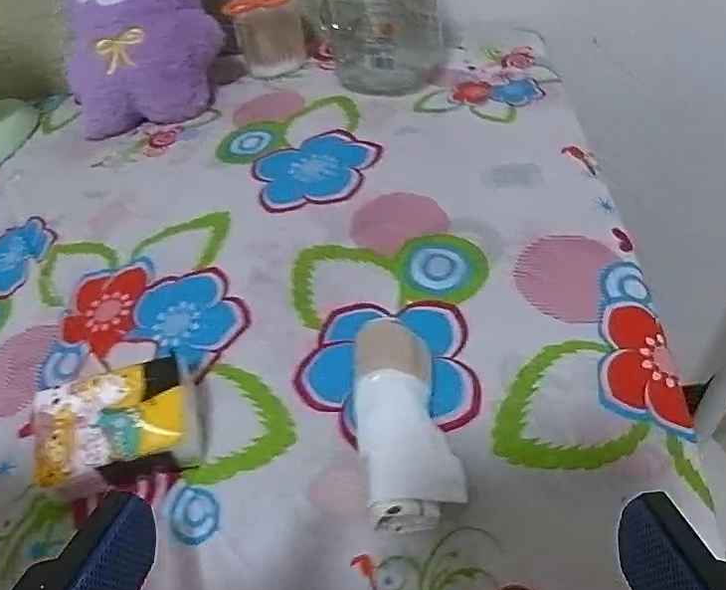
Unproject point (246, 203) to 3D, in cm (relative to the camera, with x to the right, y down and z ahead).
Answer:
(-7.2, -5.6, 36.9)

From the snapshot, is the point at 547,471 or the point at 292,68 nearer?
the point at 547,471

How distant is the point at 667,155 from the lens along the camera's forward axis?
62.0 cm

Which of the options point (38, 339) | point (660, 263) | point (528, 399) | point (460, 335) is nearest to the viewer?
point (528, 399)

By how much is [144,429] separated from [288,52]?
37.7 centimetres

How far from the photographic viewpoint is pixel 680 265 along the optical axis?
2.388 feet

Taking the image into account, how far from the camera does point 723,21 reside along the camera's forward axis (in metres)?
0.50

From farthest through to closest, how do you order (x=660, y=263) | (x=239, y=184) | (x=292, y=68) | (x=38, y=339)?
(x=660, y=263), (x=292, y=68), (x=239, y=184), (x=38, y=339)

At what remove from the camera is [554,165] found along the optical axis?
1.172ft

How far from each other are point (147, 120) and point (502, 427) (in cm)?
40.4

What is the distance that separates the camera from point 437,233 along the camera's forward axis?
1.064ft

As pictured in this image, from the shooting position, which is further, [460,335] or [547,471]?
[460,335]

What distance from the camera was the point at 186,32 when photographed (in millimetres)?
445

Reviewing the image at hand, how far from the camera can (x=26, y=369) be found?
29.5 cm

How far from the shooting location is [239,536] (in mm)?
215

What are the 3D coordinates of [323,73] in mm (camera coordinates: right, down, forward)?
(-34, -188, 497)

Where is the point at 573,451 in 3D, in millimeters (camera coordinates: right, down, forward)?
(81, 60, 221)

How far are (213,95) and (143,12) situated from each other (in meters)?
0.10

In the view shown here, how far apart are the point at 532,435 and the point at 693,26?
0.51 meters

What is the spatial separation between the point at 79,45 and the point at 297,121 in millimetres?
208

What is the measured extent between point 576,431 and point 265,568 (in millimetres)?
130

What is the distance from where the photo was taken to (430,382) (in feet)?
0.82

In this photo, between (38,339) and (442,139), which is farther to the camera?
(442,139)
